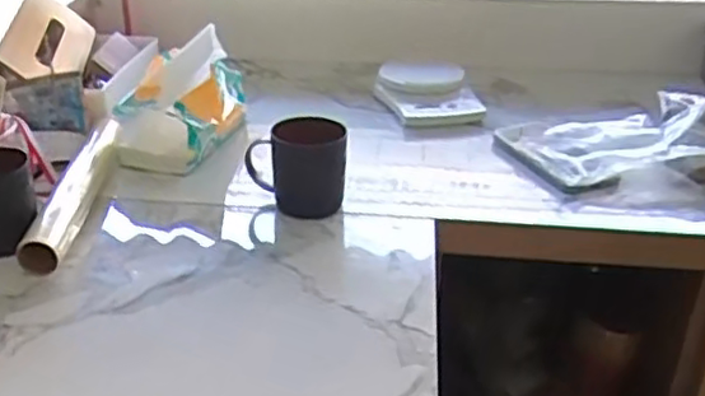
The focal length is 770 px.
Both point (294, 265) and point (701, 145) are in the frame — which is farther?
point (701, 145)

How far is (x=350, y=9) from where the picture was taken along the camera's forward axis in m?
1.191

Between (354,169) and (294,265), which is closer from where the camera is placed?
(294,265)

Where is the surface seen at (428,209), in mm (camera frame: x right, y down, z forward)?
(113, 17, 1182)

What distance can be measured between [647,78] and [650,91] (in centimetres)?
3.3

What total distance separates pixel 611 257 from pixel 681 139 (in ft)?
0.550

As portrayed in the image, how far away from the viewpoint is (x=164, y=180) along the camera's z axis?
3.113 ft

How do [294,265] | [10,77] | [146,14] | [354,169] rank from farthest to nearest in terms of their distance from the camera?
[146,14], [354,169], [10,77], [294,265]

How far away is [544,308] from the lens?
122.1cm

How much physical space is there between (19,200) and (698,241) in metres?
0.696

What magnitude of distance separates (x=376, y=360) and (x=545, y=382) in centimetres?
52.2

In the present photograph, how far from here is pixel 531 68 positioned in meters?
1.236

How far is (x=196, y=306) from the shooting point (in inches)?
28.01

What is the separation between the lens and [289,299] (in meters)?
0.720

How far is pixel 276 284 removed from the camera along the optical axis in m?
0.739

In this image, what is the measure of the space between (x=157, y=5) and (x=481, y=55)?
0.549m

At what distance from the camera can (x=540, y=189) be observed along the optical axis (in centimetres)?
91.7

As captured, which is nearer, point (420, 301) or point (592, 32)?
point (420, 301)

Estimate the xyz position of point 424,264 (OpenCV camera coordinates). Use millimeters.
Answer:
(70, 66, 777)

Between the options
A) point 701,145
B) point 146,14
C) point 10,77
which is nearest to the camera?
point 701,145

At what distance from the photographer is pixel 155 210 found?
0.879m

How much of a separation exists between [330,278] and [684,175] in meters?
0.427

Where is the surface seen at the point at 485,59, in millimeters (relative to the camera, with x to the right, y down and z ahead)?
(205, -217, 1228)
